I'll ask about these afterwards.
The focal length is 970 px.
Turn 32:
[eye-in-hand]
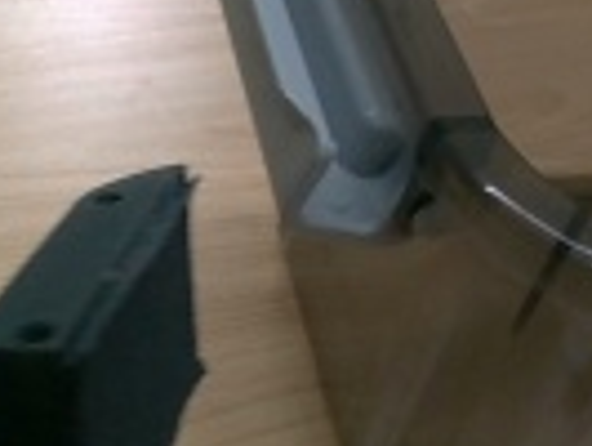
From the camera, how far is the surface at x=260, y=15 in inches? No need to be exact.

about 6 inches

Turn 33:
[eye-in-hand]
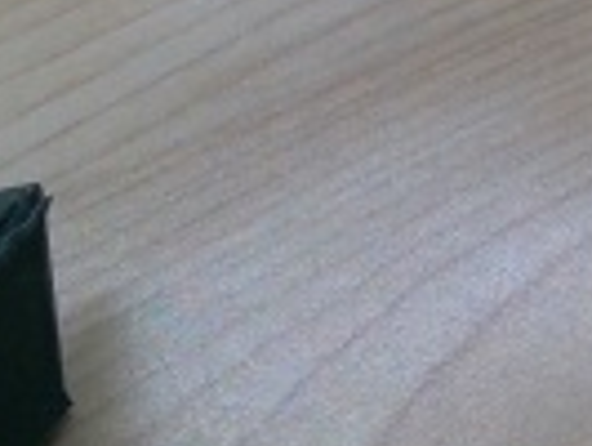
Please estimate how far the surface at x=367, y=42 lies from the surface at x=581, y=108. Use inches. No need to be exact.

about 1 inch

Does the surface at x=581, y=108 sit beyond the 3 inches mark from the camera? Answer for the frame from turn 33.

yes

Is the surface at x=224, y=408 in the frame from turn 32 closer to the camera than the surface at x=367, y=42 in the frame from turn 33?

no

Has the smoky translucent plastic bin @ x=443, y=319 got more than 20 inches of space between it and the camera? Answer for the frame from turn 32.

no

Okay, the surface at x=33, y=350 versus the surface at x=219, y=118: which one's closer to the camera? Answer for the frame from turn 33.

the surface at x=33, y=350

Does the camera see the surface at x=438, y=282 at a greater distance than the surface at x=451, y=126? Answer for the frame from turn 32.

yes

